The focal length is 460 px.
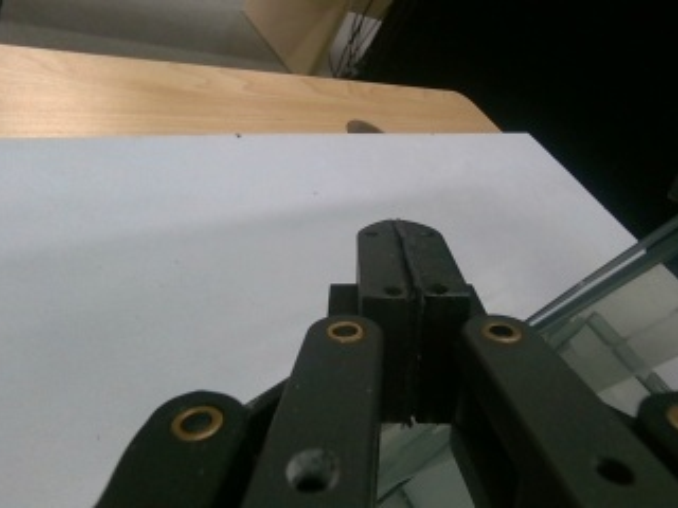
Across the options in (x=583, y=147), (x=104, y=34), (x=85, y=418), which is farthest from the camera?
(x=104, y=34)

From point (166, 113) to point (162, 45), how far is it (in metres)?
1.52

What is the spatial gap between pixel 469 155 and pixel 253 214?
0.823 ft

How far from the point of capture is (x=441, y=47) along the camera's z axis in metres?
1.23

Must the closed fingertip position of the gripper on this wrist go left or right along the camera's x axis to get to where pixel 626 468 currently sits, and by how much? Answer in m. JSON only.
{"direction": "right", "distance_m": 0.018}

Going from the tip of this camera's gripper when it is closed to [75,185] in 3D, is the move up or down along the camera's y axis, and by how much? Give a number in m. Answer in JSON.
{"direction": "up", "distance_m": 0.031}

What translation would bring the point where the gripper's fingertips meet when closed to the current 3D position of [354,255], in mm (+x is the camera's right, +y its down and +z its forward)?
(-3, -1, 140)

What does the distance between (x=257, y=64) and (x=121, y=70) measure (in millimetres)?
1641

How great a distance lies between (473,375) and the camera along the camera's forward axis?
0.07 m

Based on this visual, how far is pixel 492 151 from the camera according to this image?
447 millimetres

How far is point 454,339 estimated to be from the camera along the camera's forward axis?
0.269 ft

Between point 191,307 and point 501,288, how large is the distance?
0.657 ft

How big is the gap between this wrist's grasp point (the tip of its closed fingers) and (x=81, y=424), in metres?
0.11

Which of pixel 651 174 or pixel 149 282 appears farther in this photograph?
pixel 651 174

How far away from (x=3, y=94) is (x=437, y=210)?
26.3 centimetres

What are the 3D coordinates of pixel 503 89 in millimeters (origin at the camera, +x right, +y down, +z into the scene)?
(391, -390, 1083)

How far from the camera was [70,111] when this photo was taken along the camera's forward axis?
254 millimetres

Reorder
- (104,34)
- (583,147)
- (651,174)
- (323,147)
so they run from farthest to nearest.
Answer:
(104,34) → (583,147) → (651,174) → (323,147)

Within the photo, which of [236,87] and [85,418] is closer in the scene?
[85,418]

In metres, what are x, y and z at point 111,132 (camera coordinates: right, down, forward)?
(-0.127, -0.068, 0.258)

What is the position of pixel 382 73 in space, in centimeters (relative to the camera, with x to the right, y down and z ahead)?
(13.6, -56.0, 141.8)

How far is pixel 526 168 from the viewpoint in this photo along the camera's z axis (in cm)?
45.7

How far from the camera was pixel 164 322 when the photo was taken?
0.17 m

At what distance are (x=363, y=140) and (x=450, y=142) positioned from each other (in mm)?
111

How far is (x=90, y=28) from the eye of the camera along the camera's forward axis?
146.2cm

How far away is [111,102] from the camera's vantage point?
27.2cm
